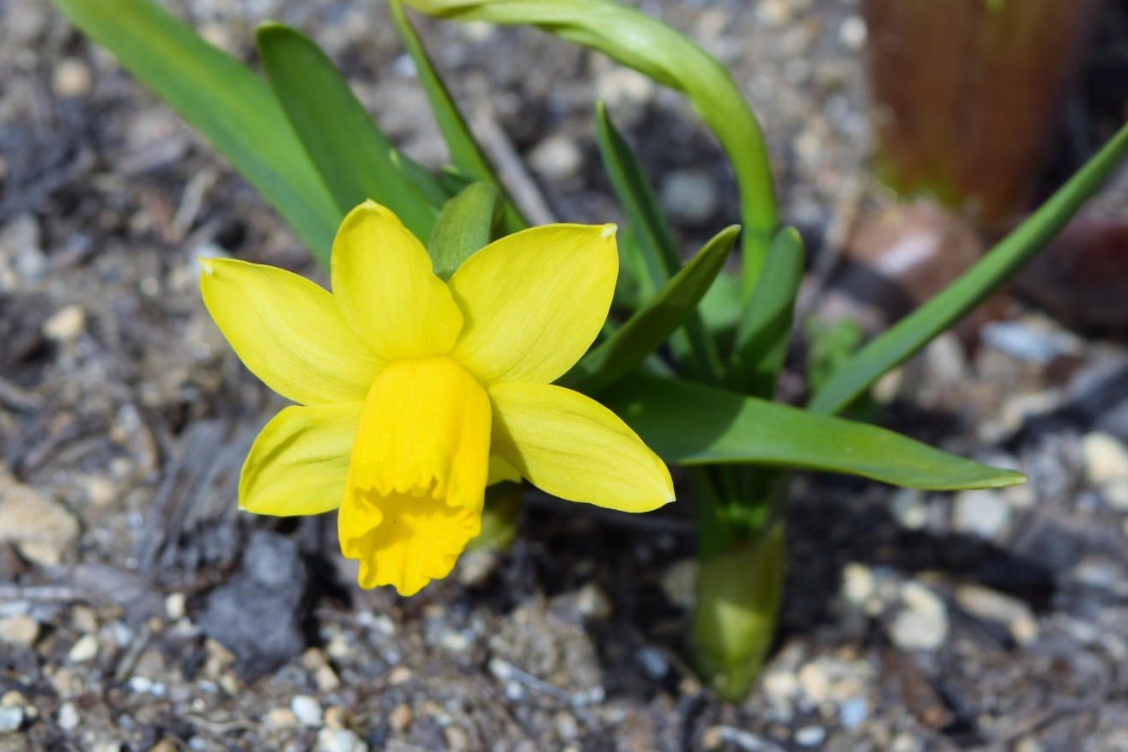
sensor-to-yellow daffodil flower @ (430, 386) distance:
9 inches
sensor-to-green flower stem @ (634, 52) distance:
10 inches
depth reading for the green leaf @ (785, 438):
10 inches
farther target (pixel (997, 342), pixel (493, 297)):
pixel (997, 342)
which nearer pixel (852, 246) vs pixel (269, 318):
pixel (269, 318)
